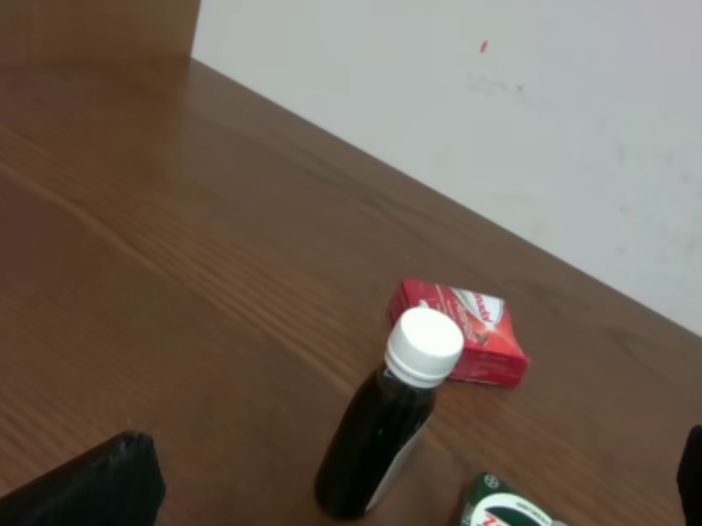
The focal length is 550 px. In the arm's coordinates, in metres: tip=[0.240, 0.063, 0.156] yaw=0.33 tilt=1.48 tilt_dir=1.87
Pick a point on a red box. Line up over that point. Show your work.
Red box: at (495, 361)
Going straight down, the gripper lands: below the image
Gap right in the image ≈ 0.122 m
Gap up in the image ≈ 0.223 m
Image right, in the arm's axes = (cos(yaw), sin(yaw)) = (cos(0.33), sin(0.33)) = (0.946, 0.324)
Image up, in the arm's axes = (-sin(yaw), cos(yaw)) = (-0.324, 0.946)
Move = gap right * image right + gap up * image up = 0.122 * (0.946, 0.324) + 0.223 * (-0.324, 0.946) = (0.043, 0.250) m
New position = tip + move = (0.240, 0.063) + (0.043, 0.250) = (0.283, 0.313) m
Distance to move = sqrt(0.043^2 + 0.250^2) = 0.254 m
Already lined up (within 0.02 m)? 0.254 >= 0.02, so no
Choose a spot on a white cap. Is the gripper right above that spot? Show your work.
White cap: at (424, 349)
Going straight down, the gripper lands: below the image
Gap right in the image ≈ 0.030 m
Gap up in the image ≈ 0.104 m
Image right, in the arm's axes = (cos(yaw), sin(yaw)) = (cos(0.33), sin(0.33)) = (0.946, 0.324)
Image up, in the arm's axes = (-sin(yaw), cos(yaw)) = (-0.324, 0.946)
Move = gap right * image right + gap up * image up = 0.030 * (0.946, 0.324) + 0.104 * (-0.324, 0.946) = (-0.005, 0.108) m
New position = tip + move = (0.240, 0.063) + (-0.005, 0.108) = (0.235, 0.171) m
Distance to move = sqrt((-0.005)^2 + 0.108^2) = 0.108 m
Lined up (within 0.02 m)? 0.108 >= 0.02, so no
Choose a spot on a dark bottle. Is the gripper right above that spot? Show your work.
Dark bottle: at (390, 408)
Going straight down, the gripper lands: below the image
Gap right in the image ≈ 0.029 m
Gap up in the image ≈ 0.100 m
Image right, in the arm's axes = (cos(yaw), sin(yaw)) = (cos(0.33), sin(0.33)) = (0.946, 0.324)
Image up, in the arm's axes = (-sin(yaw), cos(yaw)) = (-0.324, 0.946)
Move = gap right * image right + gap up * image up = 0.029 * (0.946, 0.324) + 0.100 * (-0.324, 0.946) = (-0.005, 0.104) m
New position = tip + move = (0.240, 0.063) + (-0.005, 0.104) = (0.235, 0.167) m
Distance to move = sqrt((-0.005)^2 + 0.104^2) = 0.104 m
Lined up (within 0.02 m)? 0.104 >= 0.02, so no
